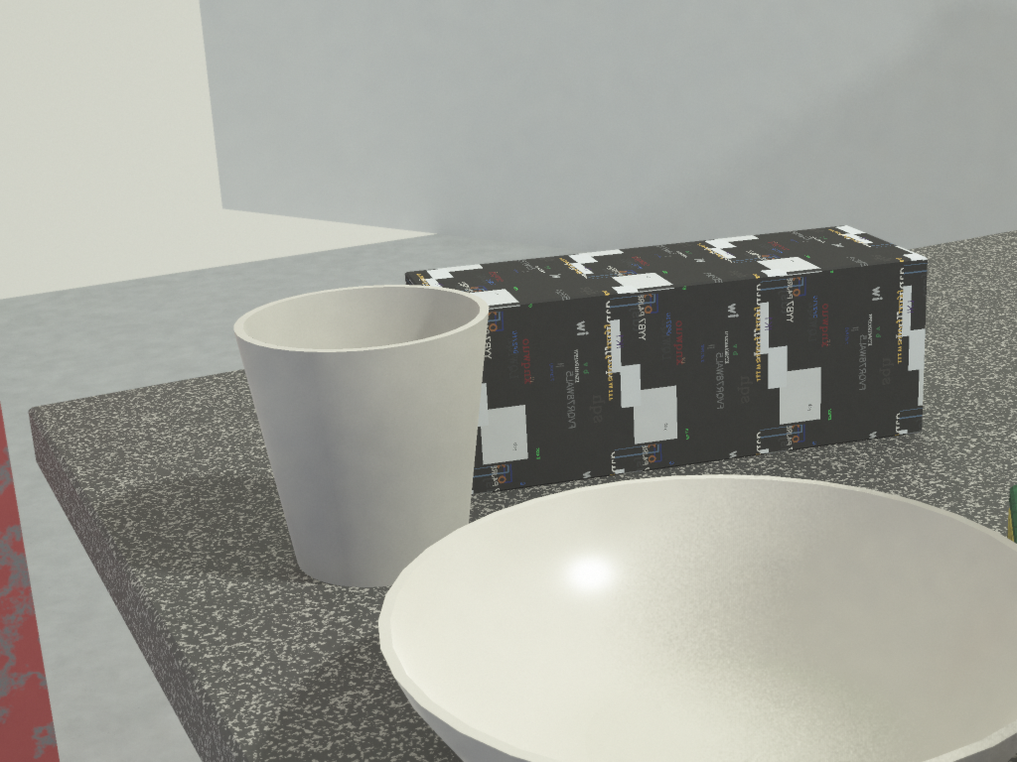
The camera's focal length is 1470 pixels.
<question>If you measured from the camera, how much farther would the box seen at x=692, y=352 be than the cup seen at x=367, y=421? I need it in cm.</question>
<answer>10.5 cm.</answer>
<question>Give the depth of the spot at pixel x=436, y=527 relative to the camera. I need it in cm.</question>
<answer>48.9 cm.</answer>
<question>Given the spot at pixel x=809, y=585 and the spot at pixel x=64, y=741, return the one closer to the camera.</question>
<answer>The spot at pixel x=809, y=585.</answer>
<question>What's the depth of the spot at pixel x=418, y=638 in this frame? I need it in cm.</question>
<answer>38.2 cm.</answer>
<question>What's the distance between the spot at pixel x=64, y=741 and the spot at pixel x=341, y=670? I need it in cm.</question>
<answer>174.9 cm.</answer>
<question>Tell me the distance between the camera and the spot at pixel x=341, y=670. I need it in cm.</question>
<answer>43.6 cm.</answer>
